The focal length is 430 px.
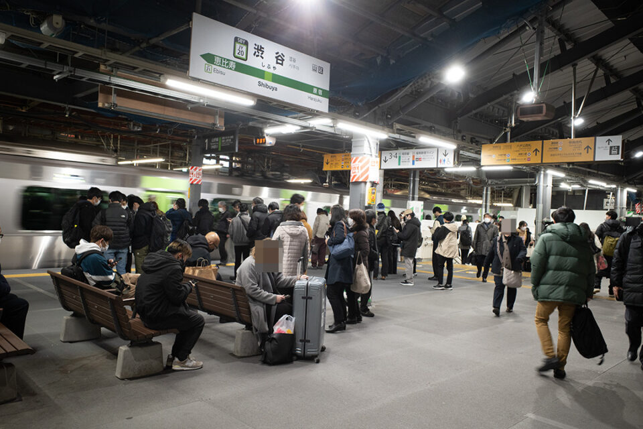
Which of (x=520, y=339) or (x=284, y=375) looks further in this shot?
(x=520, y=339)

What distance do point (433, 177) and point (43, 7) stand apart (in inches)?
912

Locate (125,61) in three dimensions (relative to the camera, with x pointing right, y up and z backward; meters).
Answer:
(-2.89, 2.26, -6.31)

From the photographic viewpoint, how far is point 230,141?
11898 millimetres

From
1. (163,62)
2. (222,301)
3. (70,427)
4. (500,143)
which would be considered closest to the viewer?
(70,427)

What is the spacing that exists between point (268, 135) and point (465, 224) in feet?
22.3

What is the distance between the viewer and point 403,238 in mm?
10156

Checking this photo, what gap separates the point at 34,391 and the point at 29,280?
5860mm

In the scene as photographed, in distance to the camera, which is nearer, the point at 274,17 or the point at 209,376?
the point at 209,376

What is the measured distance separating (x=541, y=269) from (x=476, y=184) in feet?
77.7

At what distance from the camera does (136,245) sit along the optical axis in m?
8.12

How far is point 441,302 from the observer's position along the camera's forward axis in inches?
321

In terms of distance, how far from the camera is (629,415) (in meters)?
3.54

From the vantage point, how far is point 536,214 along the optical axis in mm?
16547

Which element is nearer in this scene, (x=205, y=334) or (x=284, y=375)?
(x=284, y=375)

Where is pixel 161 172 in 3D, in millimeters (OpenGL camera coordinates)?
(-4512, 1182, -12070)

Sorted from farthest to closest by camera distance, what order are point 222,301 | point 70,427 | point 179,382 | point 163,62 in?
point 163,62 → point 222,301 → point 179,382 → point 70,427

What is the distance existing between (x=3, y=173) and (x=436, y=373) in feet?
31.9

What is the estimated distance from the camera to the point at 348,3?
7703 millimetres

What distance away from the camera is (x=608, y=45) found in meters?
10.0

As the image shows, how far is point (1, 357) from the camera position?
10.2 feet

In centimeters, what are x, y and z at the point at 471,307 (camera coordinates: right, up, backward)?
(275, -171, -786)

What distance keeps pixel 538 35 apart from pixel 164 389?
29.7 feet
